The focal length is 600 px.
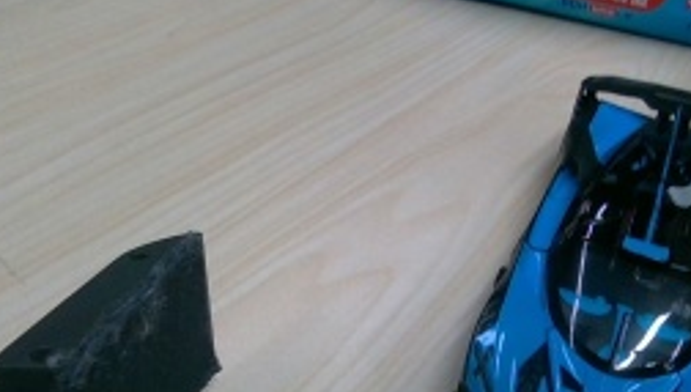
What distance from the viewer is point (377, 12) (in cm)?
32.3

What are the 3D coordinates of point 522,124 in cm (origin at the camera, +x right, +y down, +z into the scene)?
(7.4, -3.0, 24.3)

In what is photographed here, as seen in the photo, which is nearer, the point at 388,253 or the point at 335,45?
the point at 388,253

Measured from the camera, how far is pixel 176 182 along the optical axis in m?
0.227

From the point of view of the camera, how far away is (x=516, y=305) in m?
0.148

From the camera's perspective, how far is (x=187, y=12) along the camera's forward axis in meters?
0.331

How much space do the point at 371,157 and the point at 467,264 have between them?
0.063 metres

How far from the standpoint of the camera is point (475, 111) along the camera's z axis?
253 millimetres

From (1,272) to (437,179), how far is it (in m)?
0.147

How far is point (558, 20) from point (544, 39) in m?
0.024

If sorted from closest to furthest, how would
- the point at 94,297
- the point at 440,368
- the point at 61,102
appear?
the point at 94,297 → the point at 440,368 → the point at 61,102

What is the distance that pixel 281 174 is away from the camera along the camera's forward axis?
227 mm

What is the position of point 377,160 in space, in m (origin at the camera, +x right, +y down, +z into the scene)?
(0.013, -0.014, 0.230)

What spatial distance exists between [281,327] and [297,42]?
0.559ft

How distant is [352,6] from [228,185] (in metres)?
0.152

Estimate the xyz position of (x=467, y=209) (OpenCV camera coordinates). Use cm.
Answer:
(4.4, 0.5, 20.8)

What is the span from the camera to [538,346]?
0.139m

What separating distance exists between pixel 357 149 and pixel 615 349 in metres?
0.129

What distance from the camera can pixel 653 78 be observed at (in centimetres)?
26.6

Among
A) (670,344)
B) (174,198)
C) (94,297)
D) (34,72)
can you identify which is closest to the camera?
(94,297)

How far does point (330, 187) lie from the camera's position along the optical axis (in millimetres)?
220

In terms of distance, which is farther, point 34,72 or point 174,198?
point 34,72

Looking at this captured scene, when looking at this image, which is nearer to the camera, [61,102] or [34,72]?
[61,102]
